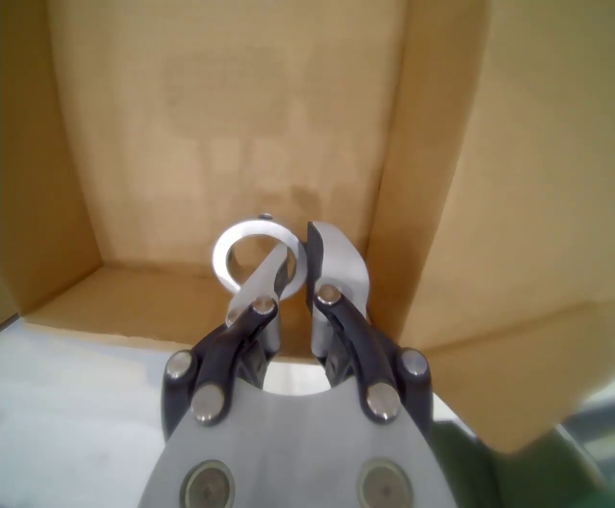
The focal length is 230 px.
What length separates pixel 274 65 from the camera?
121 mm

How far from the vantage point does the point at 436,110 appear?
0.293ft

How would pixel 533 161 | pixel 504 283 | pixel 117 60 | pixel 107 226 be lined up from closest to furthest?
pixel 533 161, pixel 504 283, pixel 117 60, pixel 107 226

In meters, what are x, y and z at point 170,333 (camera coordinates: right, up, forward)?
(-0.070, -0.047, 0.125)

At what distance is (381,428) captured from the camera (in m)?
0.053

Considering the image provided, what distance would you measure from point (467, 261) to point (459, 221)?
19mm

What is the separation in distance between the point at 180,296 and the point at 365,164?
145mm

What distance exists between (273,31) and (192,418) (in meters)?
0.166

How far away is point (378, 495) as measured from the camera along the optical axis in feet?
0.141

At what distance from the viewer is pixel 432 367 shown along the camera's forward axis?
0.369 ft

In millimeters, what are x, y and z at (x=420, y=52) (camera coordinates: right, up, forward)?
(54, 88, 97)

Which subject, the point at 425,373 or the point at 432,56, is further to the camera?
the point at 432,56

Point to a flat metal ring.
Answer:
(226, 250)

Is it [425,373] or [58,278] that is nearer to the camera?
[425,373]

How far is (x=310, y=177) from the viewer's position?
0.145 metres

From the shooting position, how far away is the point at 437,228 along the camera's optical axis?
8.9cm

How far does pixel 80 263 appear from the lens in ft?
0.511

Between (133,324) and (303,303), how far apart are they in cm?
9.8
